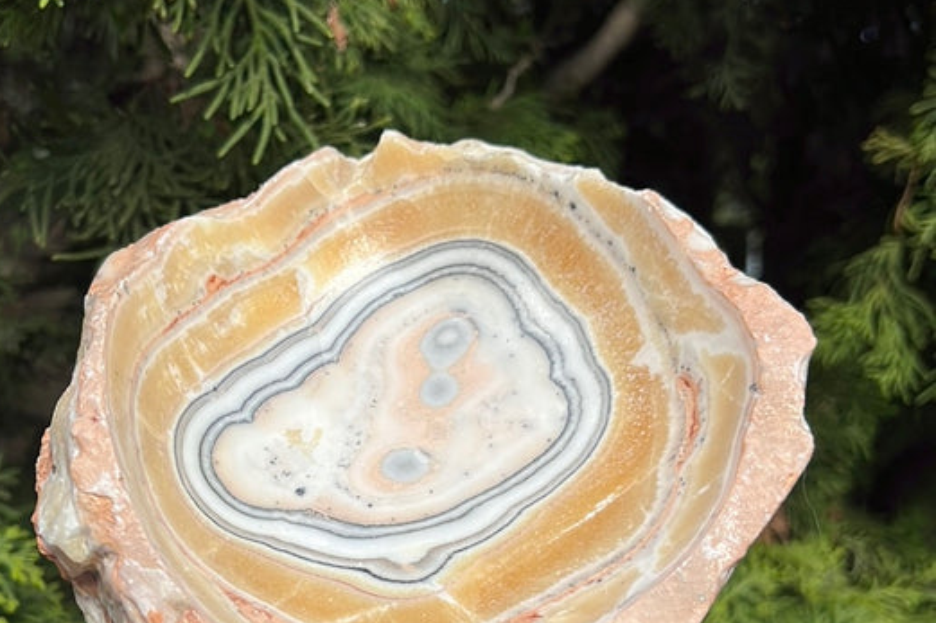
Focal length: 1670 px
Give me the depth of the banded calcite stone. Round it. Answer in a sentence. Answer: By my estimate, the banded calcite stone is 34 cm from the camera.
